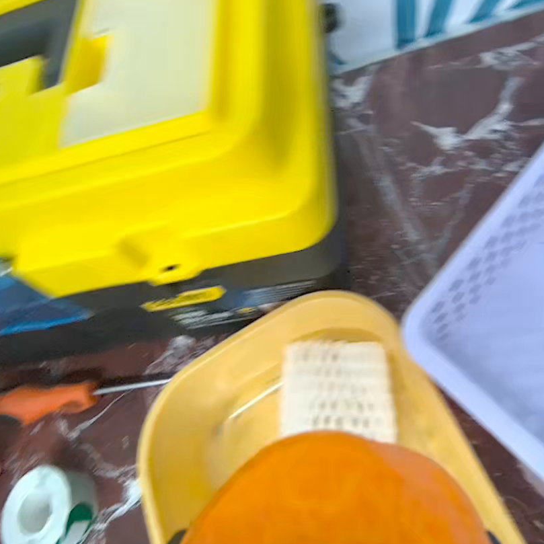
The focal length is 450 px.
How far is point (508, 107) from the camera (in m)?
0.35
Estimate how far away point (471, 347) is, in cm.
29.2
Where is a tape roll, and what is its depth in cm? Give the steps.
Position in the image: (51, 507)
Endpoints: (4, 505), (88, 528)
Size in the image = sqrt((88 - 4)^2 + (528 - 505)^2) = 87 px
True size: about 5.9 cm
Distance from the camera = focal length * true size / size in the image = 450 * 5.9 / 87 = 30.5 cm
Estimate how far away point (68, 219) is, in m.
0.19
